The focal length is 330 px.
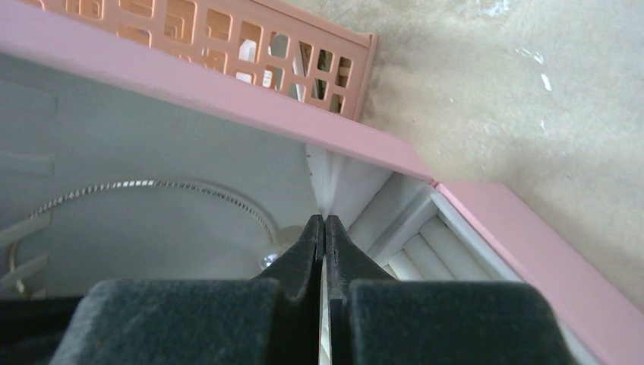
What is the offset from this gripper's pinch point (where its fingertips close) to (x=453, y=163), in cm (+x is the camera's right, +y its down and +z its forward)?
(8.6, -3.2, 7.1)

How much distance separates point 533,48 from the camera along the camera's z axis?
185 millimetres

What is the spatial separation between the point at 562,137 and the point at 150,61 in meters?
0.20

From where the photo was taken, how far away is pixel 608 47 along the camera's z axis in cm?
16.1

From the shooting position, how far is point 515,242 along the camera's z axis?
142 millimetres

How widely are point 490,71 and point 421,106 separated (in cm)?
5.1

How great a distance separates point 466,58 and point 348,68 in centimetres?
9.1

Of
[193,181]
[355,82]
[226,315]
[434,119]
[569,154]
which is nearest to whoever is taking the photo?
[226,315]

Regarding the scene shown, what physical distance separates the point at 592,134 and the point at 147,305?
8.14 inches

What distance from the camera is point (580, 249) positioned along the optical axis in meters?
0.17

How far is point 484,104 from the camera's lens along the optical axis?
0.673 ft

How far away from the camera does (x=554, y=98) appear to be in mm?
178

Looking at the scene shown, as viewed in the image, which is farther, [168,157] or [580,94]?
[580,94]

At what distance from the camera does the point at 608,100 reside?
16.2 centimetres

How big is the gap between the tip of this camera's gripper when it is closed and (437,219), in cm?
6.0

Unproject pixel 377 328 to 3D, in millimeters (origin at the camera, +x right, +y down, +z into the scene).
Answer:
(5, 13, 31)

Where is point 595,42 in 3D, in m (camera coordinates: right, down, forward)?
(0.135, -0.073, 0.165)

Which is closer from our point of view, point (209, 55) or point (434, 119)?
point (209, 55)

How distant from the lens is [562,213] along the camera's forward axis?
0.579ft

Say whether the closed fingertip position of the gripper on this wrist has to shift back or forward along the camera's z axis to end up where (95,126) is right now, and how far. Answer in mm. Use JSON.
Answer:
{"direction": "back", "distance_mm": 24}

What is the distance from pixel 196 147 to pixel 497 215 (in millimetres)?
141

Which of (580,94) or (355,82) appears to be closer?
(580,94)

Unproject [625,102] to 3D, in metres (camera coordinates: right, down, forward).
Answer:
(0.143, -0.041, 0.157)

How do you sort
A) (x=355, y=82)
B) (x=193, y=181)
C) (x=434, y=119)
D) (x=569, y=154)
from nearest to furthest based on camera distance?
(x=193, y=181), (x=569, y=154), (x=434, y=119), (x=355, y=82)

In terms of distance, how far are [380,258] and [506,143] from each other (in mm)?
105

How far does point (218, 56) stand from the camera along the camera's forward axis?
19.9cm

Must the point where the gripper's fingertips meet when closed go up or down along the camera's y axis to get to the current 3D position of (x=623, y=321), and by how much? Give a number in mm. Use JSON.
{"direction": "down", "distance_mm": 41}
